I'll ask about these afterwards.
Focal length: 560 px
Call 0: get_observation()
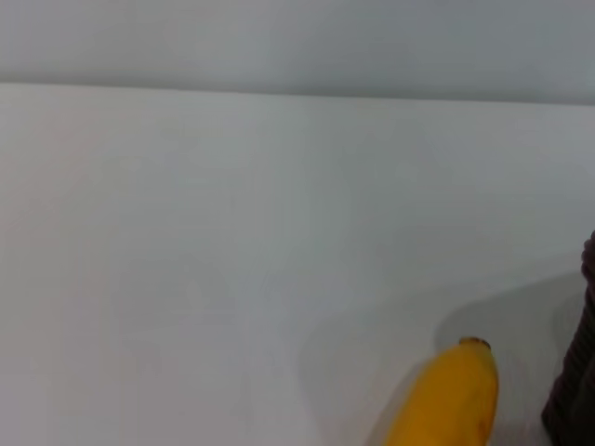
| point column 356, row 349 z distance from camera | 0.32 m |
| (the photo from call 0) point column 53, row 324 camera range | 0.30 m |
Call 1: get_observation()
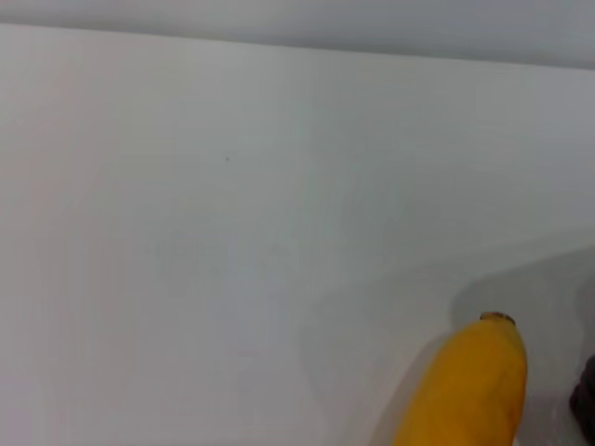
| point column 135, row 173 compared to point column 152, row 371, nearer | point column 152, row 371 |
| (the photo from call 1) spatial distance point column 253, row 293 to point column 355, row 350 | 0.06 m |
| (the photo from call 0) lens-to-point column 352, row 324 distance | 0.33 m |
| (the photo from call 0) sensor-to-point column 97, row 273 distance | 0.33 m |
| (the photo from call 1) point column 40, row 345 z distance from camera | 0.25 m |
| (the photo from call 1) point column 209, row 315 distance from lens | 0.27 m |
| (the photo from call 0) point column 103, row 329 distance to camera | 0.30 m |
